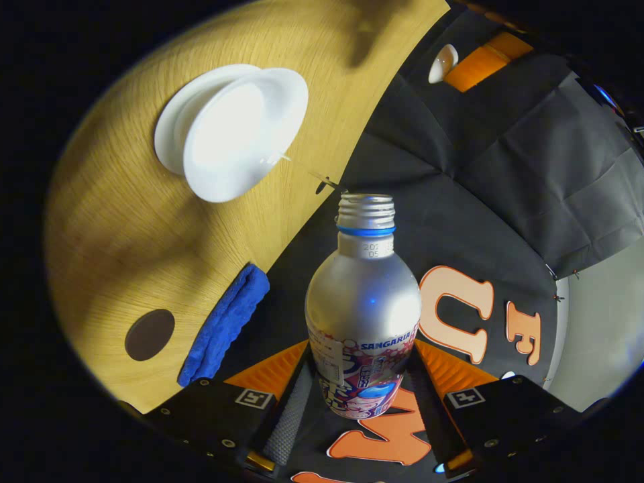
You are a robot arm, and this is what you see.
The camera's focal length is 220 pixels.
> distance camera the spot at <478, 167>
The spot at <478, 167> sits about 57.3 centimetres away.
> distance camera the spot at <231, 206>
The spot at <231, 206> sits about 24.9 centimetres away.
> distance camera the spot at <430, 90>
The spot at <430, 90> sits about 55.2 centimetres away.
